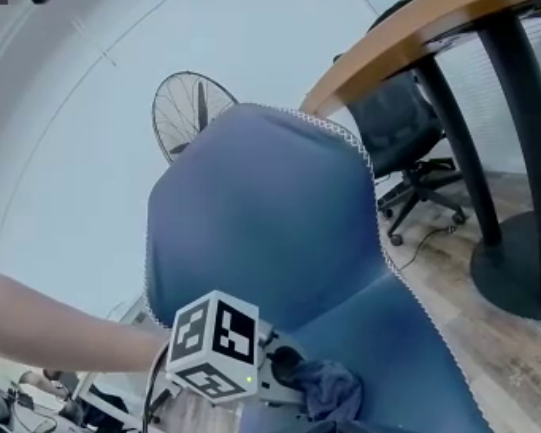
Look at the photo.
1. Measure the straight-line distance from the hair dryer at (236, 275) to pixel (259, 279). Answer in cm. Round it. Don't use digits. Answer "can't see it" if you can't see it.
can't see it
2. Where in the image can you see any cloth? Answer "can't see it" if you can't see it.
(330, 390)
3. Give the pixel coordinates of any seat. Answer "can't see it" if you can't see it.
(391, 322)
